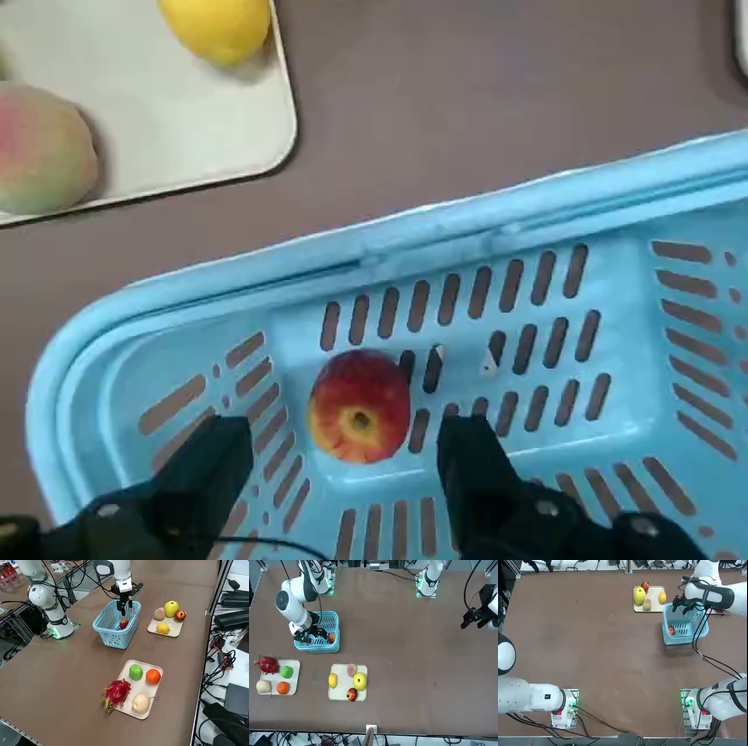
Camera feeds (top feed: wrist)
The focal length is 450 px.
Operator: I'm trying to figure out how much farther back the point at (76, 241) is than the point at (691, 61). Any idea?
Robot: 57 mm.
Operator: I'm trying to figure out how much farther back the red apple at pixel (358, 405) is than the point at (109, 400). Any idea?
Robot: 101 mm.
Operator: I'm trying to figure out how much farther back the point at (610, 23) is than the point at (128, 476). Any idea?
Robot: 96 mm.
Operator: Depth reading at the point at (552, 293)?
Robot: 307 mm.
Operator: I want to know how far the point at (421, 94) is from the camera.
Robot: 294 mm.
